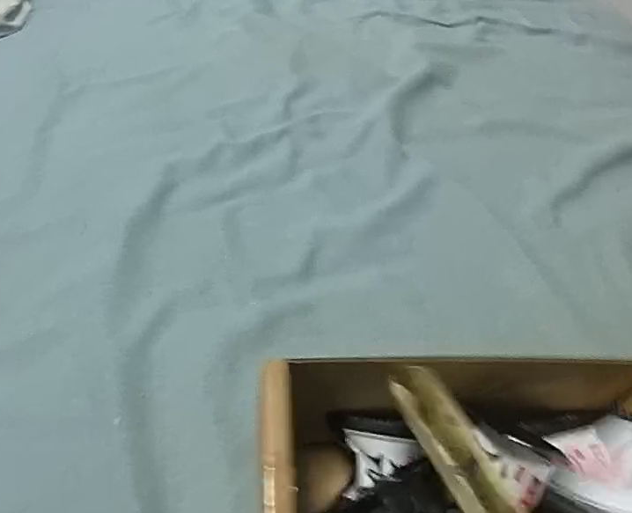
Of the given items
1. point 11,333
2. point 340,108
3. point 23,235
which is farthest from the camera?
point 340,108

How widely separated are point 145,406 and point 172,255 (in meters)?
0.095

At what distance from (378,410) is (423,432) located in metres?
0.040

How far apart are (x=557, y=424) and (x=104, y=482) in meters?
0.206

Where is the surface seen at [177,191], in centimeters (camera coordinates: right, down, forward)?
(-8.4, -4.3, 33.4)

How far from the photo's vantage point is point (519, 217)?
336 mm

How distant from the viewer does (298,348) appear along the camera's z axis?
263 mm

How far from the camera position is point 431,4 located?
1.837ft

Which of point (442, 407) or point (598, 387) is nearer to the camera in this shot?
point (442, 407)

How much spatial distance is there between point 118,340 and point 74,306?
0.120 feet

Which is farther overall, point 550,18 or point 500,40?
point 550,18

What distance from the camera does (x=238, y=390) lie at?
245 millimetres

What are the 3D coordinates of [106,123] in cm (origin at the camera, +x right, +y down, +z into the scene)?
(-15.3, -10.9, 39.1)

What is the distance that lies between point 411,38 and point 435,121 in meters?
0.144

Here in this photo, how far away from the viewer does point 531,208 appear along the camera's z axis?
0.343 metres

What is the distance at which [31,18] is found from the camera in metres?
0.581

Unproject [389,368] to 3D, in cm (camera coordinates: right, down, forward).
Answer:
(2.5, 3.7, 18.0)

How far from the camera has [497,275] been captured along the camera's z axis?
0.302 m

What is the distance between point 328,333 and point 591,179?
0.248 metres

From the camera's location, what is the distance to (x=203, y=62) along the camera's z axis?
0.452m

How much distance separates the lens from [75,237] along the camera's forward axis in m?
0.308

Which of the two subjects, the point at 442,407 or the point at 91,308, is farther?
the point at 91,308

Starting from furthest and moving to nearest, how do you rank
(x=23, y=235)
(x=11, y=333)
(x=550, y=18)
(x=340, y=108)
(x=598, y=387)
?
(x=550, y=18) > (x=340, y=108) > (x=23, y=235) > (x=11, y=333) > (x=598, y=387)
